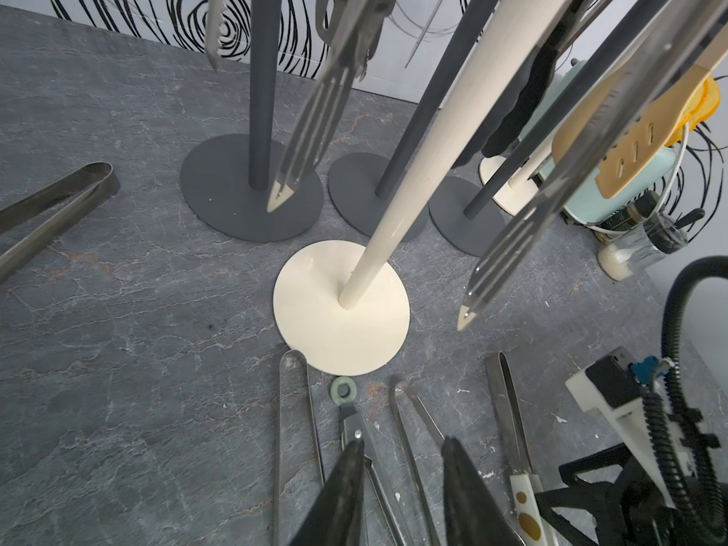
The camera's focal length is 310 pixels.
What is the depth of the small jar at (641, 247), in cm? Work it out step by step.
Physical span ≈ 6.2 cm
Edge pixels: (631, 230), (651, 264)
Apparent span = √((651 - 631)² + (264 - 230)²) = 39 px
Depth = focal length · physical span / apparent span = 310 · 6.2 / 39 = 49.3 cm
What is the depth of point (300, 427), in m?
0.25
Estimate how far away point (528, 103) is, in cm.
24.8
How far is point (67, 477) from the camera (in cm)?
18.5
